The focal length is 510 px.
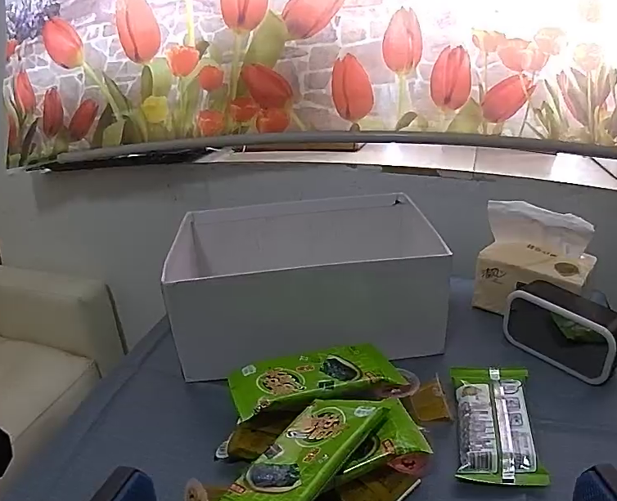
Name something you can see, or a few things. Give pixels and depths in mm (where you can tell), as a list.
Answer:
- green-edged clear biscuit pack [497, 426]
- open white rectangular cardboard box [313, 285]: 479 mm

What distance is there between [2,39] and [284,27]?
2.322ft

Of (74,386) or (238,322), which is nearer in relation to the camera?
(238,322)

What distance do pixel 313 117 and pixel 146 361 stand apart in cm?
42.9

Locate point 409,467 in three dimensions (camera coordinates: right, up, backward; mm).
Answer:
(78, -170, -364)

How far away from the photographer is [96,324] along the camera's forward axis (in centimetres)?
103.8

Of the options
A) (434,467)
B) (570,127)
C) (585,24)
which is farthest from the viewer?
(570,127)

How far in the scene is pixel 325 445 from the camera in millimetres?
342

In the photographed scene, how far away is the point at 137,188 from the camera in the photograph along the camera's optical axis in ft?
3.084

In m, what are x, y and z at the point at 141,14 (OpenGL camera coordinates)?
(-0.281, 0.398, -0.740)

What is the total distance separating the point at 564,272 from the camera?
1.704 ft

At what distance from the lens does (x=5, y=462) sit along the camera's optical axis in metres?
0.130

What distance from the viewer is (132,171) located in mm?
929

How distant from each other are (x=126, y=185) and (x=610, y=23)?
87.8 centimetres

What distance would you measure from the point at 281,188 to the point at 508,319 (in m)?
0.450

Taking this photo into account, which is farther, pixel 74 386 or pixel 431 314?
pixel 74 386

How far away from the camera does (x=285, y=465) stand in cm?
33.7

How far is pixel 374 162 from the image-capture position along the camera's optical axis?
783mm
